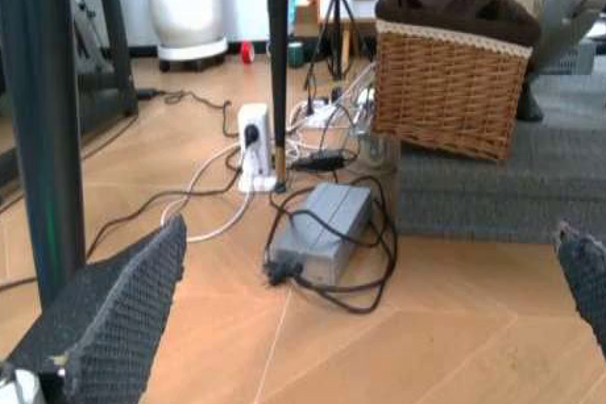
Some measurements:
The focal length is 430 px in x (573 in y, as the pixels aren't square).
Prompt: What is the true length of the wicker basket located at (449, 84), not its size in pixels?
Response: Around 283 mm.

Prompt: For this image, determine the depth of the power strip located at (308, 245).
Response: Around 818 mm.

